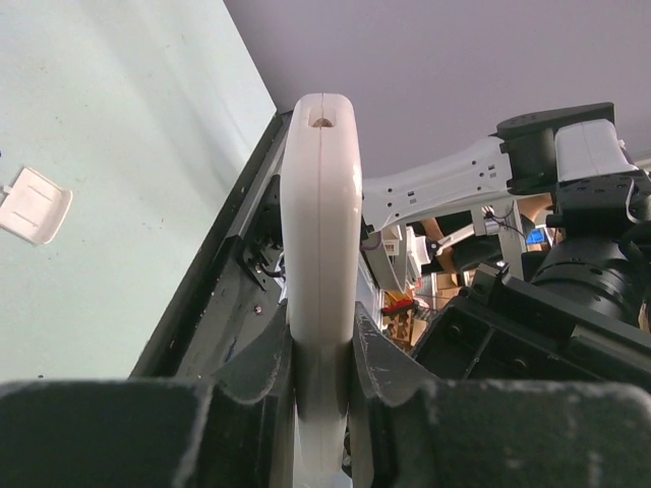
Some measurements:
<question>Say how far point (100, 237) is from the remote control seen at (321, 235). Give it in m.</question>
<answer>0.309 m</answer>
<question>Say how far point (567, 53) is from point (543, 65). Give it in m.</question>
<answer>0.036 m</answer>
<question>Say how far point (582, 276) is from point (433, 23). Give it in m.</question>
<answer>0.587 m</answer>
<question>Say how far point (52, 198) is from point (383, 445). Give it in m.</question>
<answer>0.335 m</answer>
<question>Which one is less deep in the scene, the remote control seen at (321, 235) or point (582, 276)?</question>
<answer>the remote control seen at (321, 235)</answer>
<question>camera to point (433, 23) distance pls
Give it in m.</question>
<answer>0.646 m</answer>
